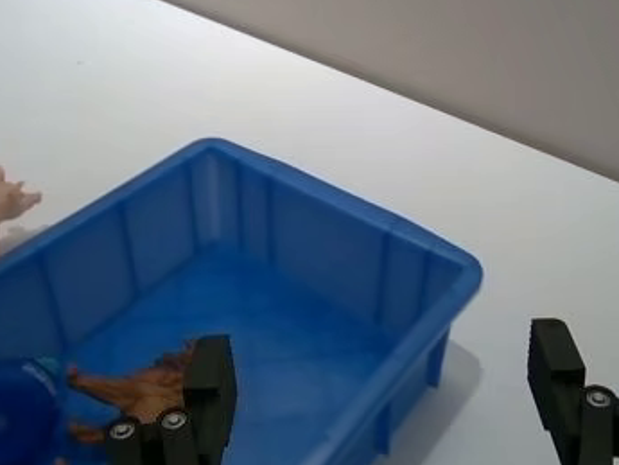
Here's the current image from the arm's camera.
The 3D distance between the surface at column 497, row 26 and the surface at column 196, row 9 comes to 323 mm.
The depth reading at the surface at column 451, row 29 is 529 mm.
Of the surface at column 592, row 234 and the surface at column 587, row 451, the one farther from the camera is the surface at column 592, row 234.
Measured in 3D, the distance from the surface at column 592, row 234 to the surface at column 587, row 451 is 343 mm.
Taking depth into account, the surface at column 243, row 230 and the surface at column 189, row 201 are 36 mm apart.
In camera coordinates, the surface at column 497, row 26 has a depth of 505 mm.
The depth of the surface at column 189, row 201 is 396 mm.
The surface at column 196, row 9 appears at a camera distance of 695 mm.
